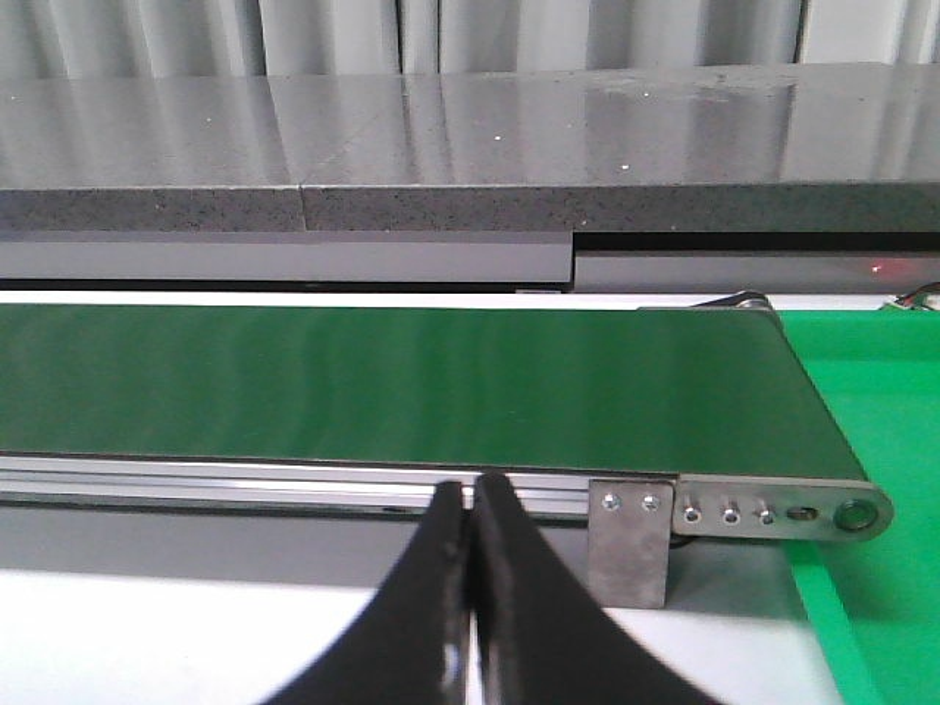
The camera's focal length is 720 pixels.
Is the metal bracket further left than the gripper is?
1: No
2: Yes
1
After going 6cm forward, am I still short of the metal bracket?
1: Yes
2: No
1
